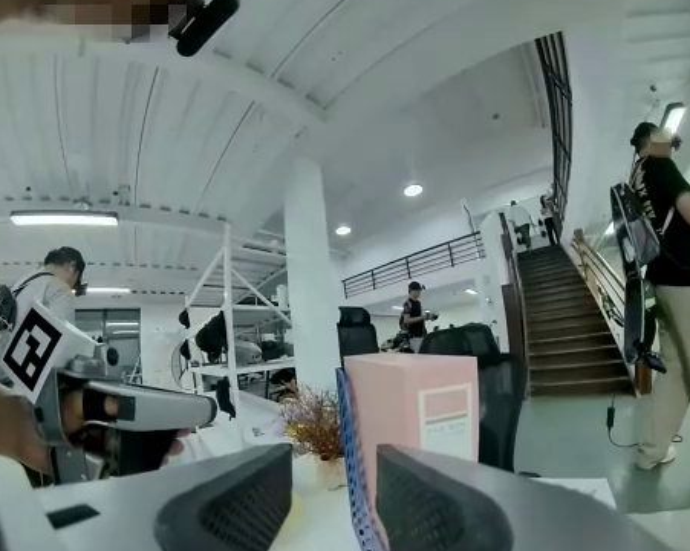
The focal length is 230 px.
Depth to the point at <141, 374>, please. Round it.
~3.8 metres
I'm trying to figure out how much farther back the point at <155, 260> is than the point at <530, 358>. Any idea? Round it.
~0.9 metres
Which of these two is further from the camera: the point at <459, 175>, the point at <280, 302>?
the point at <459, 175>
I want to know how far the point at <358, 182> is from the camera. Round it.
~4.7 metres
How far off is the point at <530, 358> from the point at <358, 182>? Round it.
~4.3 metres
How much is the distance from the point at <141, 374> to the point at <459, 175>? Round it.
~8.8 metres
